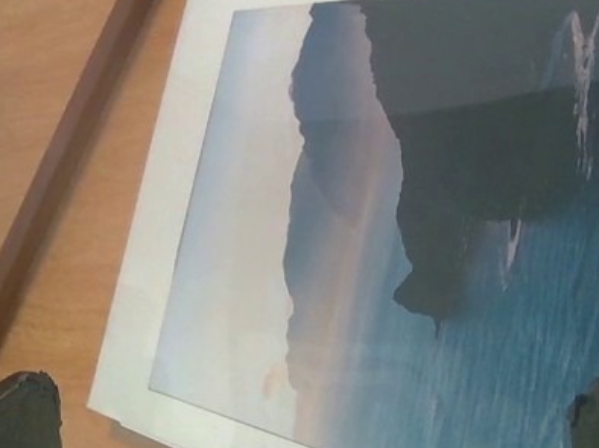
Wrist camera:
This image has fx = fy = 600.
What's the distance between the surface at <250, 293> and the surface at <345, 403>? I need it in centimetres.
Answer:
8.5 centimetres.
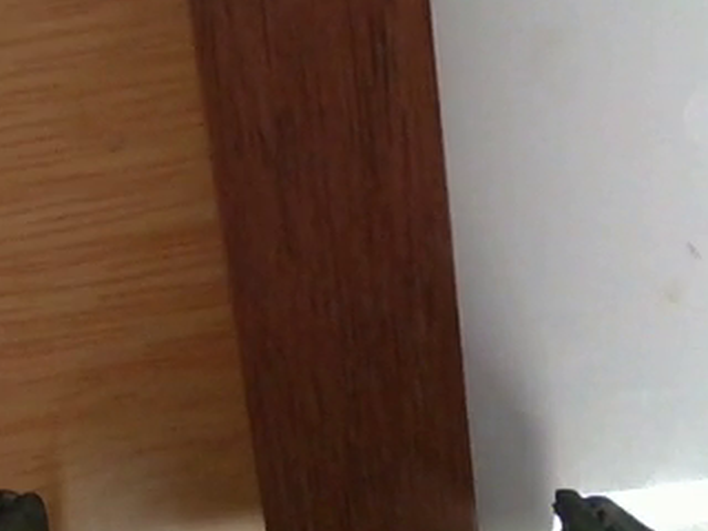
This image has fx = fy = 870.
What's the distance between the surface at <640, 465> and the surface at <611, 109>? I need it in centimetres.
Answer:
4.3 centimetres.
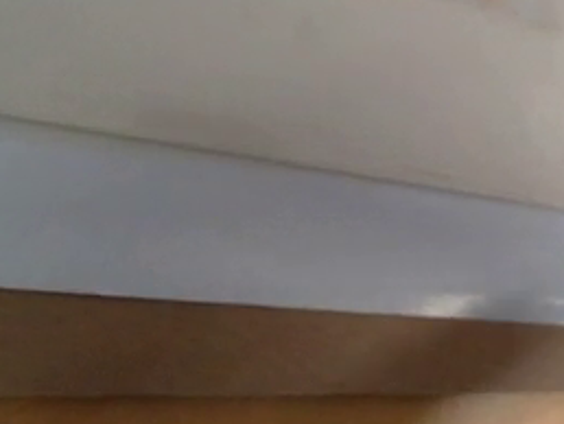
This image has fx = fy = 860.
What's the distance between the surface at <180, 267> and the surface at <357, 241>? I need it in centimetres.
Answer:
2.3 centimetres.
